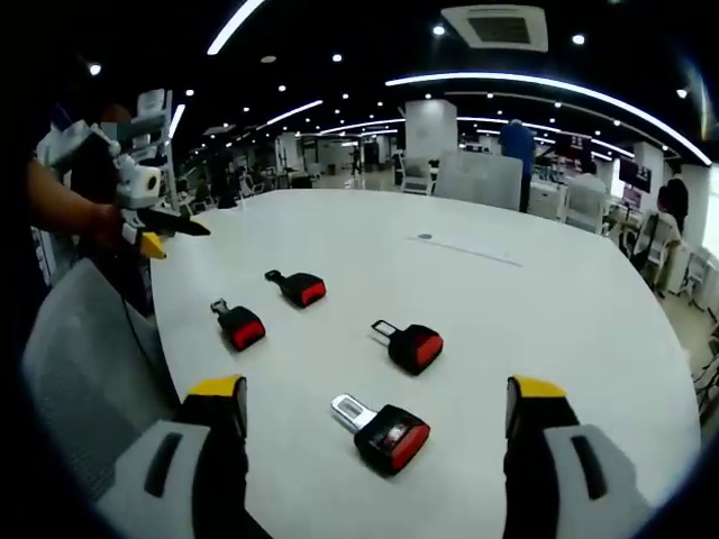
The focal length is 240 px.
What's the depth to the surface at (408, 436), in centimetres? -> 14.3 centimetres
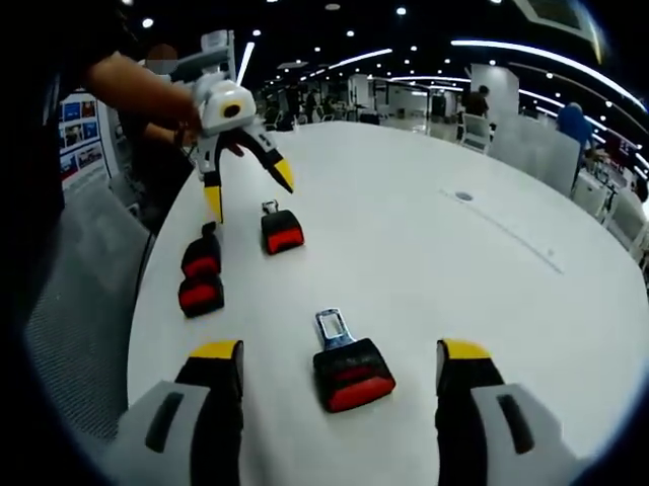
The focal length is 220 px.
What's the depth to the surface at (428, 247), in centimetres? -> 25.6 centimetres
